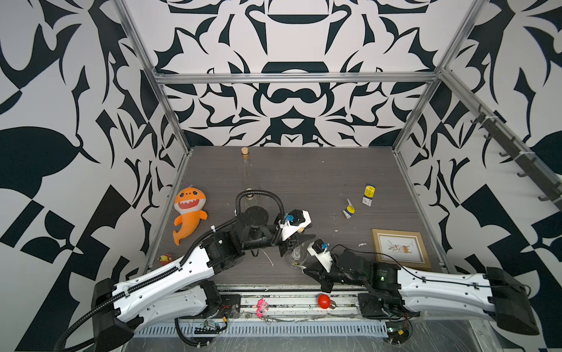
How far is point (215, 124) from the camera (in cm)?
114.3
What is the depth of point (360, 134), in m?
1.207
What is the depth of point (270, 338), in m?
0.700
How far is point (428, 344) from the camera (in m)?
0.696
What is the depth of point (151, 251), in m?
0.923
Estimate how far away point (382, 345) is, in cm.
69.4
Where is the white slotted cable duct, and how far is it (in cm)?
(236, 329), 71.7 cm
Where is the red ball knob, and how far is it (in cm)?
(324, 301), 73.7 cm
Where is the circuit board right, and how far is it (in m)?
(397, 332), 0.718 m
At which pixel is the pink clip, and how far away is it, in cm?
(262, 306), 74.9 cm
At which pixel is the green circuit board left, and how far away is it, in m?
(210, 326), 0.694 m
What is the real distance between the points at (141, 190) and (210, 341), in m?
0.602
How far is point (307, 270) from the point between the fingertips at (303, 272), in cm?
2.6
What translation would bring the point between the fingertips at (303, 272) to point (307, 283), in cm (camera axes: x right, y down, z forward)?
2.1, 7.0, 6.5
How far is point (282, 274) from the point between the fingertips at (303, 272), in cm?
12.0
